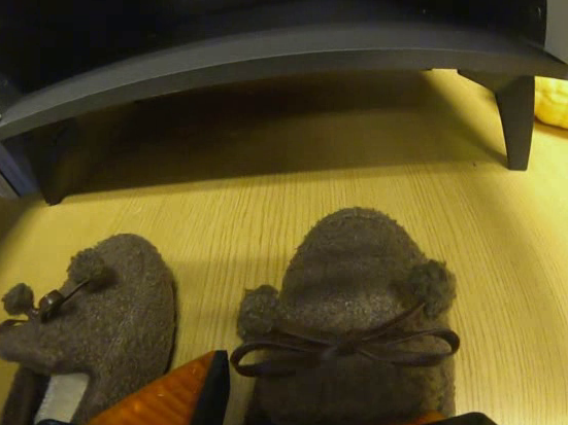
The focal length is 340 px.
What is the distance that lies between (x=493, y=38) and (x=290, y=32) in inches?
6.13

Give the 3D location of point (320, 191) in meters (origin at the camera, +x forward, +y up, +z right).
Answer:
(0.258, 0.018, 0.029)

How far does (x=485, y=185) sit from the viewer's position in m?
0.232

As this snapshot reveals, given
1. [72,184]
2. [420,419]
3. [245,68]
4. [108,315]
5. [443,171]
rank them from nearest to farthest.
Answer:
[420,419] → [108,315] → [245,68] → [443,171] → [72,184]

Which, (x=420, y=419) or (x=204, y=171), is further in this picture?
(x=204, y=171)

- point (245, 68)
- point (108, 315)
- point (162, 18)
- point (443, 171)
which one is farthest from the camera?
point (162, 18)

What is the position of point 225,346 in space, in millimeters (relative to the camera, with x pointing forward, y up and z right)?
(175, -89, -33)

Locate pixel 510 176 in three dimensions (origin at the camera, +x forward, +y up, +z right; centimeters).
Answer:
(23.5, 3.5, 19.9)

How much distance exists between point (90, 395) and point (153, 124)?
38.2 centimetres

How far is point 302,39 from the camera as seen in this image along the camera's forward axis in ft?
0.606

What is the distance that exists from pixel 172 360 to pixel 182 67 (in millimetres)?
203

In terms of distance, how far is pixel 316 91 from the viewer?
0.386 meters

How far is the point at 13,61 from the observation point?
0.217 meters

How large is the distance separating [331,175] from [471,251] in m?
0.133

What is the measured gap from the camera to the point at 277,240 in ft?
0.753

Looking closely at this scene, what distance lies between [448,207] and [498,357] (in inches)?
5.06

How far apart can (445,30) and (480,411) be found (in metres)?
0.283

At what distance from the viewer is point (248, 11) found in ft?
1.071

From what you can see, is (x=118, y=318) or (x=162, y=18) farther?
(x=162, y=18)

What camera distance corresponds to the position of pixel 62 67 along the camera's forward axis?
29.0 cm

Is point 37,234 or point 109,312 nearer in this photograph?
point 109,312

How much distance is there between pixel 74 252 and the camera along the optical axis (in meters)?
0.251

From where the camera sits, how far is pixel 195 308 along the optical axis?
0.650 ft
